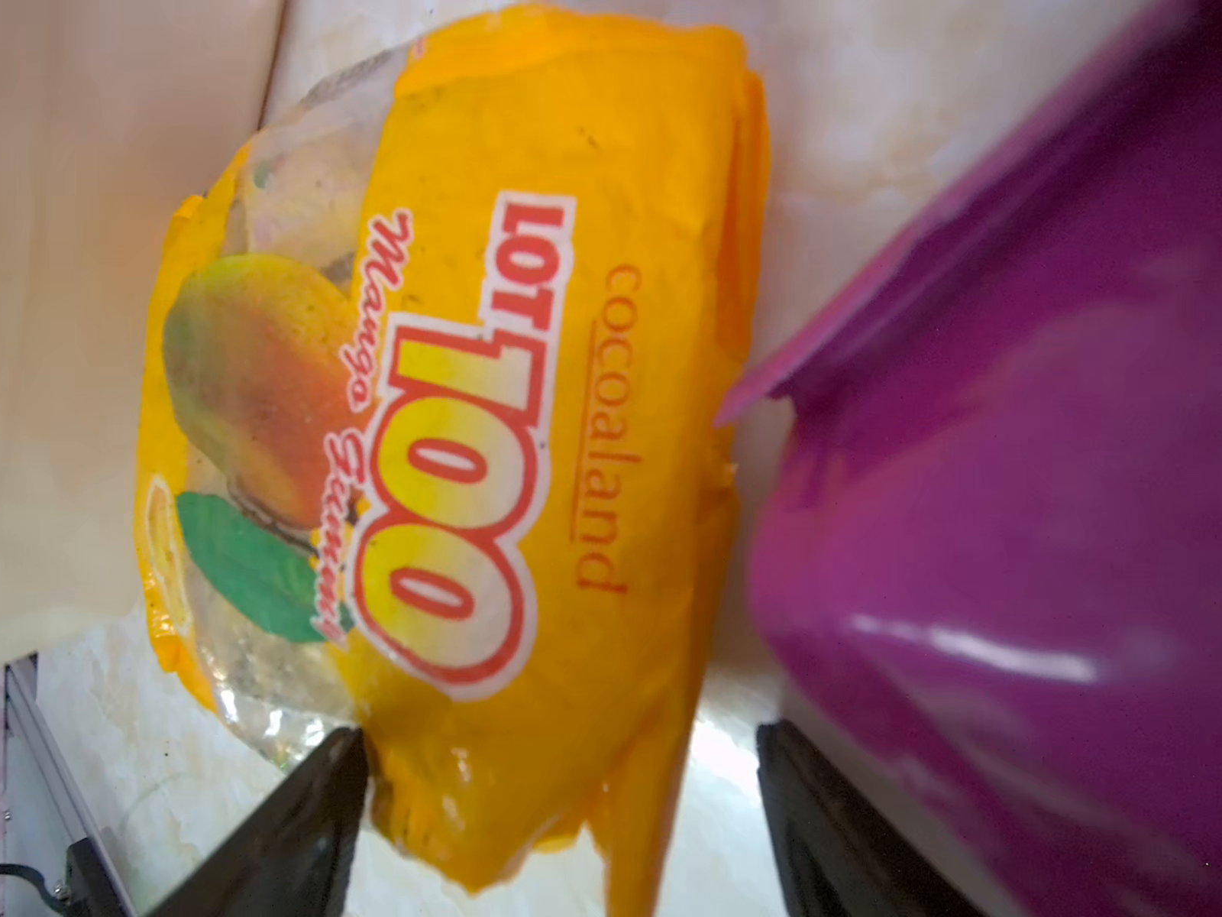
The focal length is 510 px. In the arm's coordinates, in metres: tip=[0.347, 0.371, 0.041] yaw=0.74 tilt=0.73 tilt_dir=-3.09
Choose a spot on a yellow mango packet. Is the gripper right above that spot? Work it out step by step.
Yellow mango packet: at (438, 501)
Spot straight below the gripper: (553, 754)
Gap right in the image ≈ -0.007 m
Gap up in the image ≈ 0.044 m
Image right, in the arm's axes = (cos(yaw), sin(yaw)) = (cos(0.74), sin(0.74)) = (0.738, 0.674)
Image up, in the arm's axes = (-sin(yaw), cos(yaw)) = (-0.674, 0.738)
Move = gap right * image right + gap up * image up = -0.007 * (0.738, 0.674) + 0.044 * (-0.674, 0.738) = (-0.035, 0.028) m
New position = tip + move = (0.347, 0.371) + (-0.035, 0.028) = (0.312, 0.399) m
Distance to move = sqrt((-0.035)^2 + 0.028^2) = 0.045 m
Lined up (within 0.02 m)? 0.045 >= 0.02, so no
